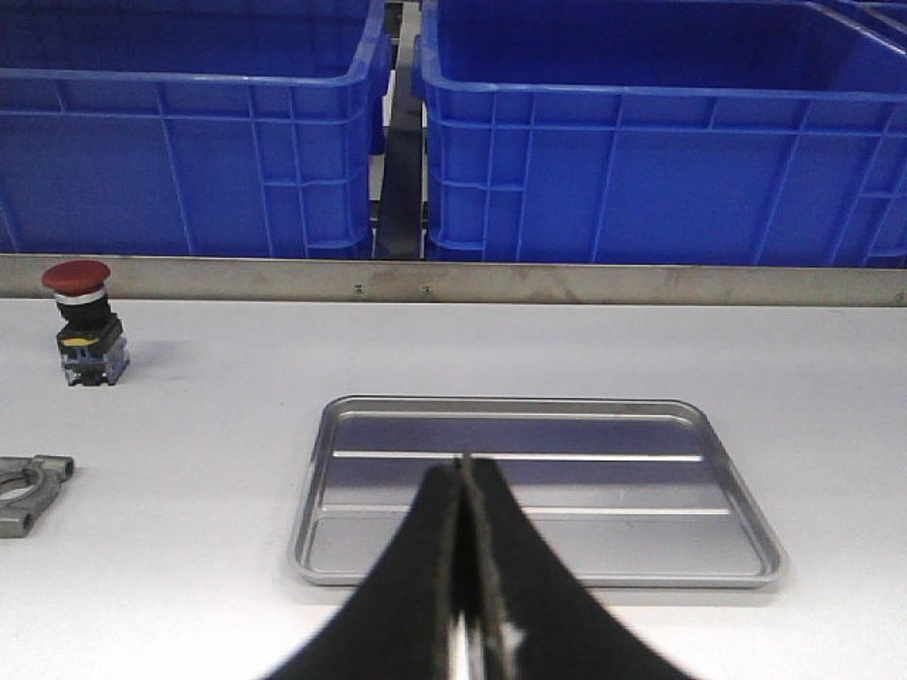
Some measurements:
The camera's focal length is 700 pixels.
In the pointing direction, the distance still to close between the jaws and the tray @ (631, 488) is 232 mm.
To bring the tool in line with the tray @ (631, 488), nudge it right.
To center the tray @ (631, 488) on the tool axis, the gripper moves 96 mm to the right and 149 mm down.
